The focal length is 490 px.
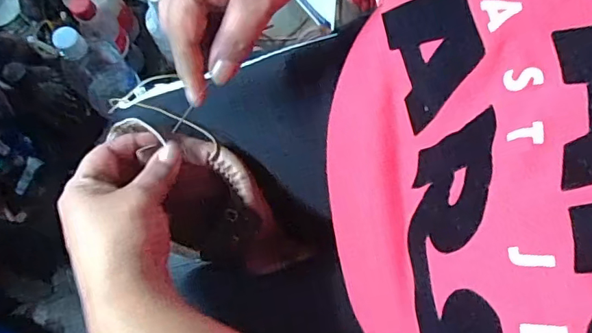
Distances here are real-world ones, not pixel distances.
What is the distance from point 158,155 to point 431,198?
21.4 centimetres

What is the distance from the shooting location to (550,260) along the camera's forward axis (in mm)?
138

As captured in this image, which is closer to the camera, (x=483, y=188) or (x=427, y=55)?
(x=483, y=188)

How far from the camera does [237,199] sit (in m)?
0.366

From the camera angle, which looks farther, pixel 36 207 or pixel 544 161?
pixel 36 207

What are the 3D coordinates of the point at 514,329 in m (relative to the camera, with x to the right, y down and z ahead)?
(0.065, 0.048, 0.140)

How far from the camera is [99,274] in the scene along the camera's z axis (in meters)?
0.269

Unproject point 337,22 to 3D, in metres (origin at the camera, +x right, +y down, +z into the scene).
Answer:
(0.070, -0.239, 0.829)

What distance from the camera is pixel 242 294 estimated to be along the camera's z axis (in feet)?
1.257

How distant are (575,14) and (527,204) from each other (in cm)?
6.3

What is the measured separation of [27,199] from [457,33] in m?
0.739

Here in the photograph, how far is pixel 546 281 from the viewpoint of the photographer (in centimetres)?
13.6

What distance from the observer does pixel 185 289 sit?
0.374 meters

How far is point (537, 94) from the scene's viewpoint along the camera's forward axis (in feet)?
0.529

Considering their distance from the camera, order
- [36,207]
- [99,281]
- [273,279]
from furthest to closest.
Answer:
[36,207]
[273,279]
[99,281]

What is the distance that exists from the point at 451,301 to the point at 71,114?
746mm

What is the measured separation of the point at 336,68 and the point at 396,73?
0.511 ft

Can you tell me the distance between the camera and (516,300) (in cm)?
14.2

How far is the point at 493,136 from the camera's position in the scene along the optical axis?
0.543ft

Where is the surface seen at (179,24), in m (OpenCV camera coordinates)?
(-0.067, -0.082, 0.294)

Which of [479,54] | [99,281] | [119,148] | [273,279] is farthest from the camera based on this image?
[273,279]

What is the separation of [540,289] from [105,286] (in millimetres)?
215

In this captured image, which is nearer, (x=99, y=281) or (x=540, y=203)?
(x=540, y=203)
